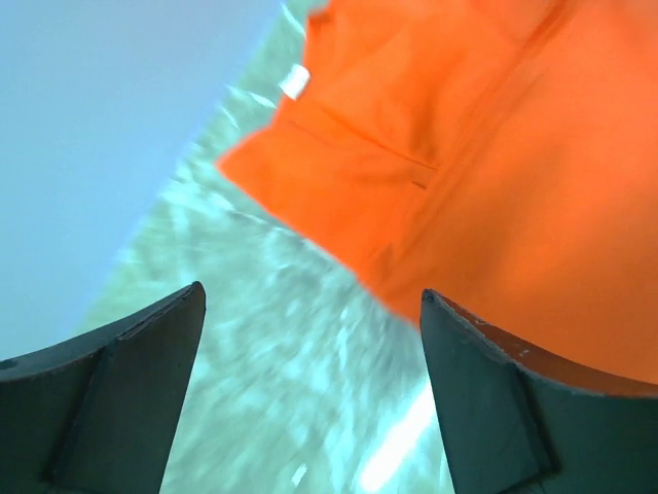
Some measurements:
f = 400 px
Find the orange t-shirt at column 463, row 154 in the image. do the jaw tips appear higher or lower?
The jaw tips are lower in the image.
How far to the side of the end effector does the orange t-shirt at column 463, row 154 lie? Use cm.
The side offset from the fingertips to the orange t-shirt at column 463, row 154 works out to 9.5 cm to the right.
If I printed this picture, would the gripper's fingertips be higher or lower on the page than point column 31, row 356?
In the picture, the gripper's fingertips appear higher than point column 31, row 356.
